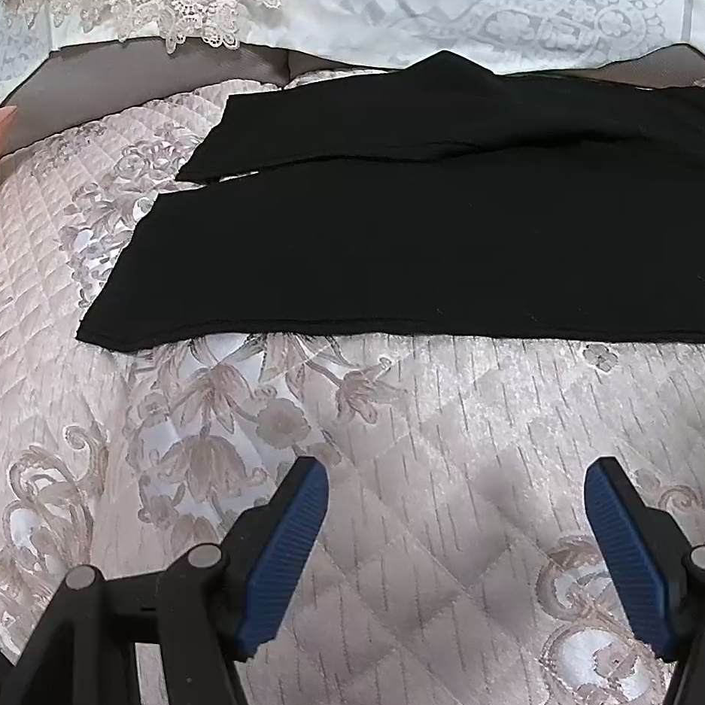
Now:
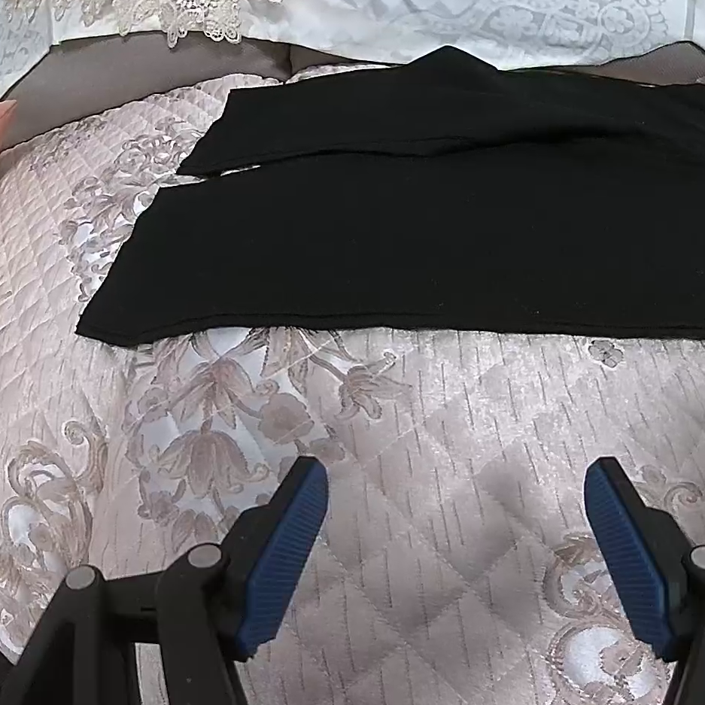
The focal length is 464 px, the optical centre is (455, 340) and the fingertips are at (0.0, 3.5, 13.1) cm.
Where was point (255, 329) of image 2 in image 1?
[253, 335]
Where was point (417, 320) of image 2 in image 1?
[413, 326]
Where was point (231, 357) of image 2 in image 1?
[229, 362]
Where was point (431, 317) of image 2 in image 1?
[427, 322]
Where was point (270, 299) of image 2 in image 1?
[268, 305]
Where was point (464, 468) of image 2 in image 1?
[459, 473]
